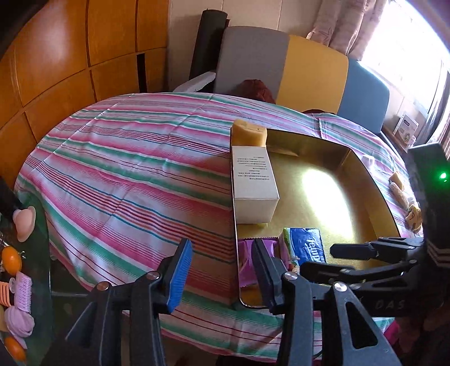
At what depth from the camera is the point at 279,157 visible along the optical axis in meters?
0.32

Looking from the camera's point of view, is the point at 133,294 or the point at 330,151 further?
the point at 330,151

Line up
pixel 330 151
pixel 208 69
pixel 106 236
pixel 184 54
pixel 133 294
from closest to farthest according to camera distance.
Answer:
pixel 133 294
pixel 106 236
pixel 330 151
pixel 208 69
pixel 184 54

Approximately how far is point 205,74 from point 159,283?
40.24 inches

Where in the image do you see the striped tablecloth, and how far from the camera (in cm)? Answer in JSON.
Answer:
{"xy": [126, 157], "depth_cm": 29.3}

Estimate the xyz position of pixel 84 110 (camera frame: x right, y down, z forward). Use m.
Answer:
(-0.537, -0.338, 0.457)

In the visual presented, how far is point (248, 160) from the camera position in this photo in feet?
0.72

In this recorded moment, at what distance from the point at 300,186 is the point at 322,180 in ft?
0.20

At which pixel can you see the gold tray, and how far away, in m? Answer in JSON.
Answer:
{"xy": [362, 168], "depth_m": 0.259}

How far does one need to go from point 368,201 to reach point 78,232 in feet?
1.63

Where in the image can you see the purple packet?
[247,262]

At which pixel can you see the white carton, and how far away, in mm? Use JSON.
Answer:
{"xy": [253, 183], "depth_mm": 195}

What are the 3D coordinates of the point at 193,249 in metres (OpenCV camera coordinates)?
(-0.033, 0.062, 0.197)

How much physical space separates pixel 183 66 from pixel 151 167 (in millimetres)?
1238

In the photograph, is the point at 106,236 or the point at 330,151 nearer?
the point at 106,236

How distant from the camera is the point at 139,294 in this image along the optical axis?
61 millimetres

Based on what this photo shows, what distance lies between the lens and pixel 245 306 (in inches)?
4.48

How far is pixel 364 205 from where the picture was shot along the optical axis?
253mm

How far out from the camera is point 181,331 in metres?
0.14

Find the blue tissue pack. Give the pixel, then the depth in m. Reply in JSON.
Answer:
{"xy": [306, 245], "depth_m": 0.175}

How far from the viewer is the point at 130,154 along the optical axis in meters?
0.30

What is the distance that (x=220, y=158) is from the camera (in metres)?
0.30

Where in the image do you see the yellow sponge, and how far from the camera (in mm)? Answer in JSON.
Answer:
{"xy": [248, 135], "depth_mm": 246}
